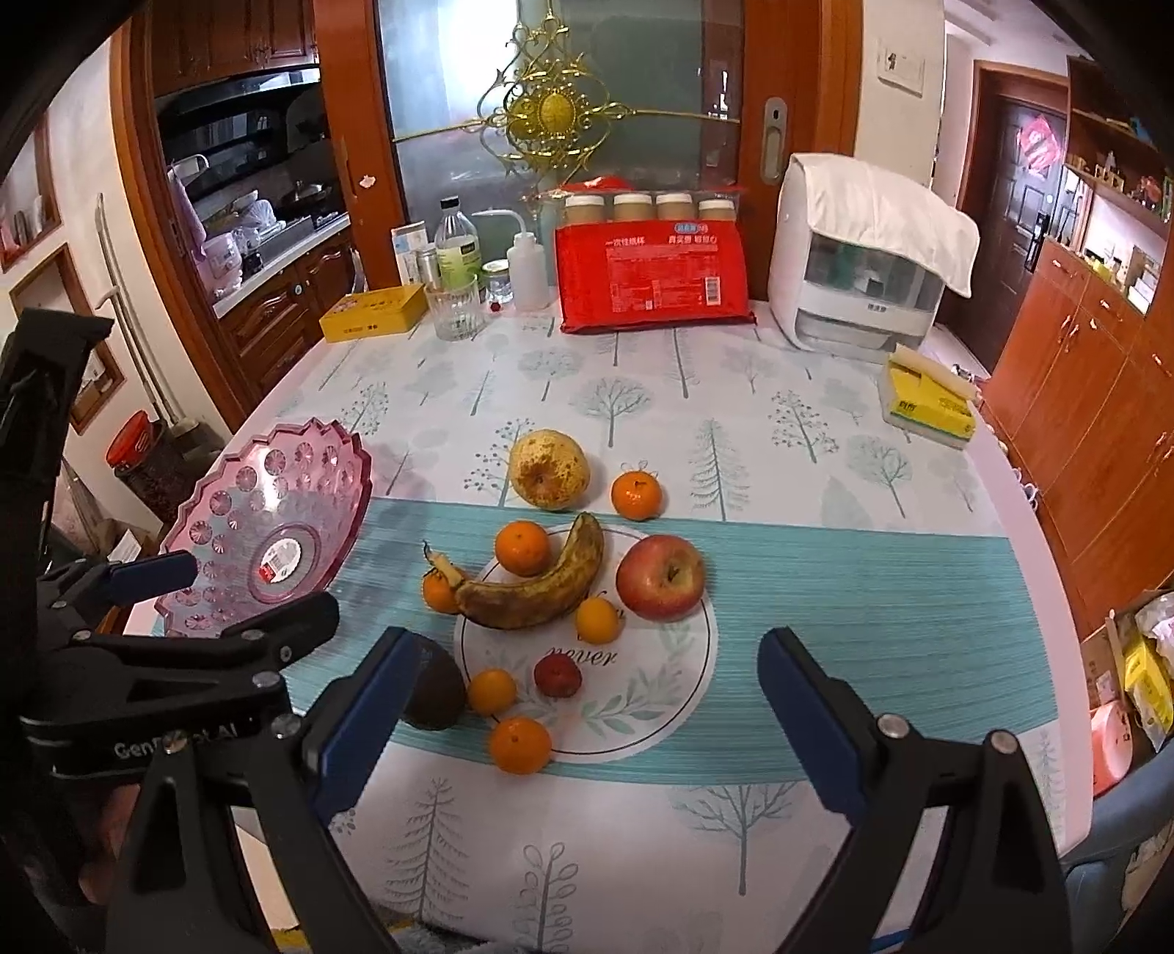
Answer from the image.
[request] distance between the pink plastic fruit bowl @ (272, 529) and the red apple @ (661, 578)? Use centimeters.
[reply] 40.8 cm
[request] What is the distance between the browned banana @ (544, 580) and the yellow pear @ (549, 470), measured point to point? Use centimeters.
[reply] 9.4 cm
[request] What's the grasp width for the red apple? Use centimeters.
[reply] 6.6 cm
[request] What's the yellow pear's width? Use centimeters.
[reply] 7.2 cm
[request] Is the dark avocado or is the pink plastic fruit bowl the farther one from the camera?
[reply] The pink plastic fruit bowl
